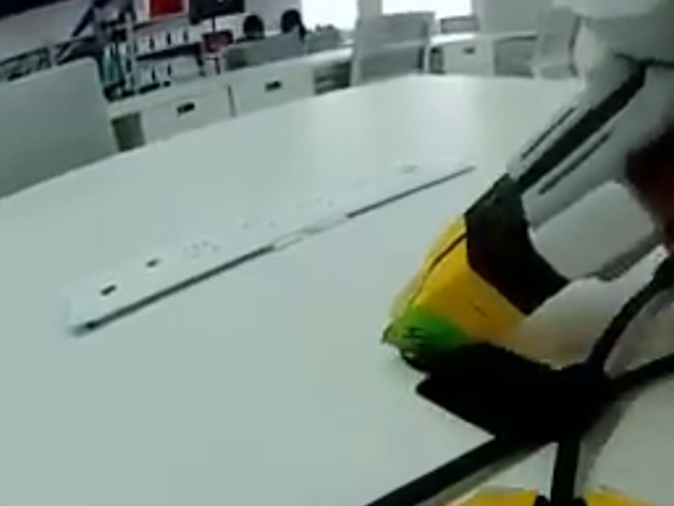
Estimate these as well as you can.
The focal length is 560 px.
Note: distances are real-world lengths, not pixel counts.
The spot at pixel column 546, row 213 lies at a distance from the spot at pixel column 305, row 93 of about 2.40 metres.
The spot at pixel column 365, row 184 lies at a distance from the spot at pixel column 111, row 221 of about 0.22 metres.
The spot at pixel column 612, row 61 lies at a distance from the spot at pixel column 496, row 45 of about 3.23 metres.
